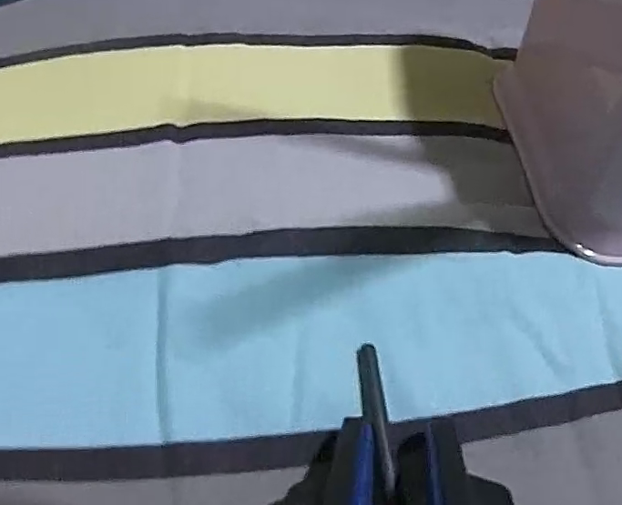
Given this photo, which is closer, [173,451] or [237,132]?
[173,451]

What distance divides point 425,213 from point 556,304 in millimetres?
46

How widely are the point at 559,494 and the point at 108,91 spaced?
0.186 m

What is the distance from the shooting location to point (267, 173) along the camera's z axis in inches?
6.49

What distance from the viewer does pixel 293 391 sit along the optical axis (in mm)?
126

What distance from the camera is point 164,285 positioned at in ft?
0.460

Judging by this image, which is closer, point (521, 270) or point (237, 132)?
point (521, 270)

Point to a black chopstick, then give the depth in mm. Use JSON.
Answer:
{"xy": [373, 395], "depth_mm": 125}

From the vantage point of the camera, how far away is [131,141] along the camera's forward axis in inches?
6.69

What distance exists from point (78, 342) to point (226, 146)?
2.94 inches

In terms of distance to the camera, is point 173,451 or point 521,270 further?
point 521,270

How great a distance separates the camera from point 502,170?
175 millimetres

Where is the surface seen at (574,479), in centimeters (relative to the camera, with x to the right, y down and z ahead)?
(6.2, 5.4, 11.5)

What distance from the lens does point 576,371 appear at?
0.433 ft

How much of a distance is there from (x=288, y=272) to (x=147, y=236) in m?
0.041

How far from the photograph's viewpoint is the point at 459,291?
14.4cm

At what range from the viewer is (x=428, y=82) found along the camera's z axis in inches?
7.83

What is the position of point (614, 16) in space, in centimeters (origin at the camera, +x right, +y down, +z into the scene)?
(7.9, -6.6, 12.5)
